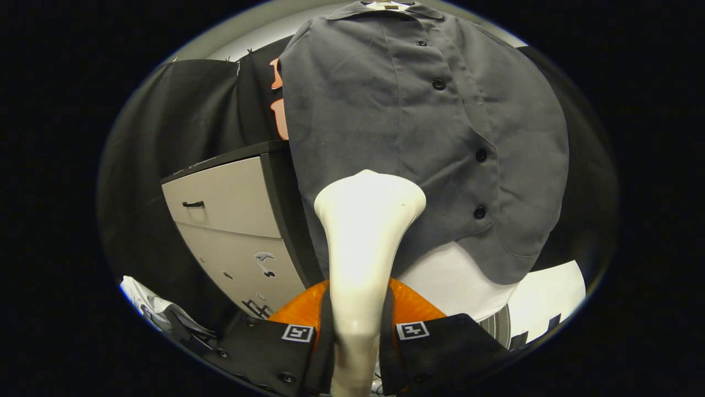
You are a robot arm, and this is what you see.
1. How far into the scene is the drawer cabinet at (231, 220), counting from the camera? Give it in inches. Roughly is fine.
12
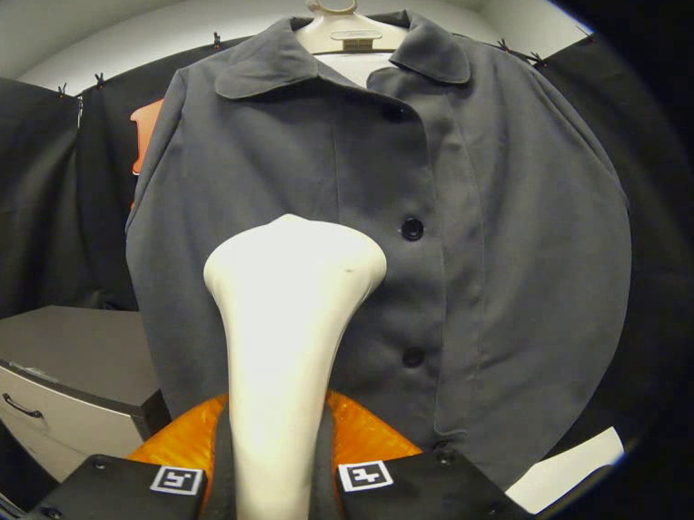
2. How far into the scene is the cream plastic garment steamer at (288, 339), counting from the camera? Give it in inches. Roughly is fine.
4
